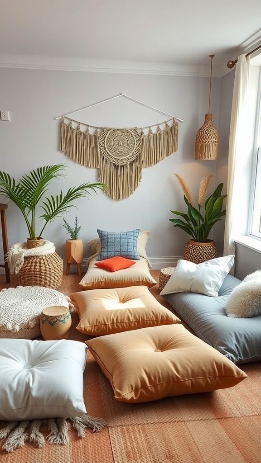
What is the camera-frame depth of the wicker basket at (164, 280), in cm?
345.5
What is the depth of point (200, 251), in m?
3.99
